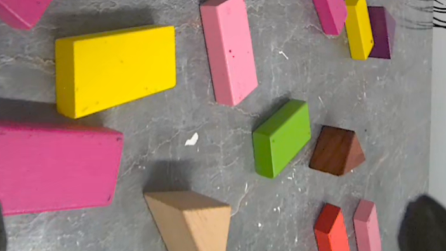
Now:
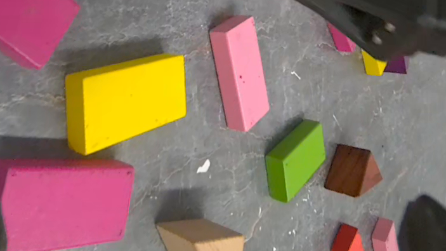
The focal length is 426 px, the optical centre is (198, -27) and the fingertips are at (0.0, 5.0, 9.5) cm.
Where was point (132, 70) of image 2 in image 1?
[122, 37]
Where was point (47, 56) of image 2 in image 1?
[37, 18]
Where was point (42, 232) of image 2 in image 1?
[30, 193]
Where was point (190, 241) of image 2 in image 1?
[179, 209]
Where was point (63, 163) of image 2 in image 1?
[52, 126]
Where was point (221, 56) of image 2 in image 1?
[211, 30]
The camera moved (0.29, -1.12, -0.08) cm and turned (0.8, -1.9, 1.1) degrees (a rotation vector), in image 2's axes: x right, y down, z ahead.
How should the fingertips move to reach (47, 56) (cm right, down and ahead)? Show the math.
In image 1: (37, 18)
Lens distortion: small, but non-square pixels can throw off triangulation
Depth by eye: about 16.3 cm
Right of the camera: about -5.8 cm
Down from the camera: about 3.0 cm
Offset = (right, down, depth) - fingertips = (-5.8, 3.0, 16.3) - (0.0, 5.0, 9.5) = (-5.8, -2.0, 6.8) cm
If I closed now, would that point be between the fingertips? no
